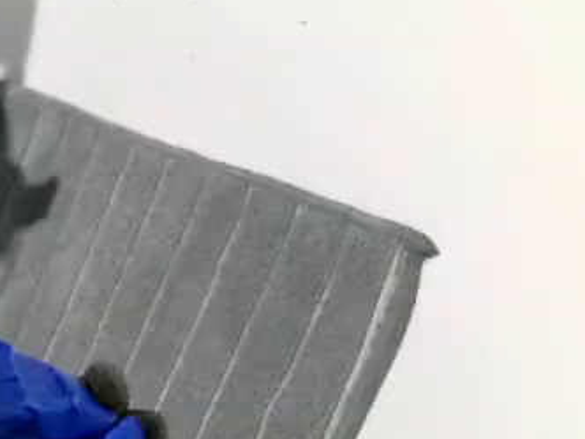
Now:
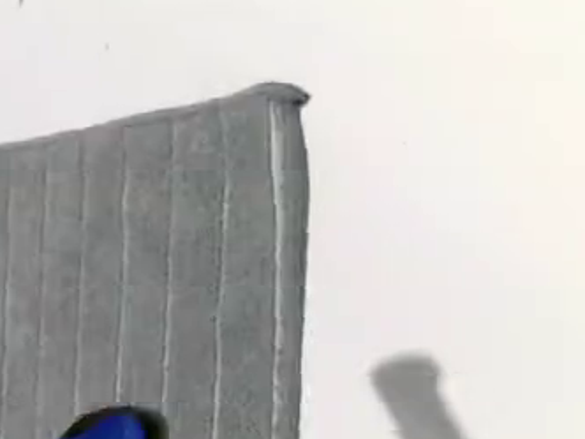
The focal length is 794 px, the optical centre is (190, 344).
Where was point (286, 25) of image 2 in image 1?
[354, 90]
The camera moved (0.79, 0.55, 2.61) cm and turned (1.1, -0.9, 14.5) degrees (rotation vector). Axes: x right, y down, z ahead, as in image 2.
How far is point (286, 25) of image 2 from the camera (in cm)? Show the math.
Same point in image 1: (354, 90)
Lens distortion: small
Corrected for the turn = (354, 90) rotated by (-1.1, 0.9, -14.5) degrees = (299, 72)
Parallax in y = 72 - 25 = 47 px
Pixels from centre = 72 - 344 = -272 px
Depth = (focal length * move down - pixels from centre * move ahead) / parallax = (794 * 0.55 - (-272) * 2.61) / 47 = (436.7 - (-709.92)) / 47 = 1146.62 / 47 = 24.4 cm
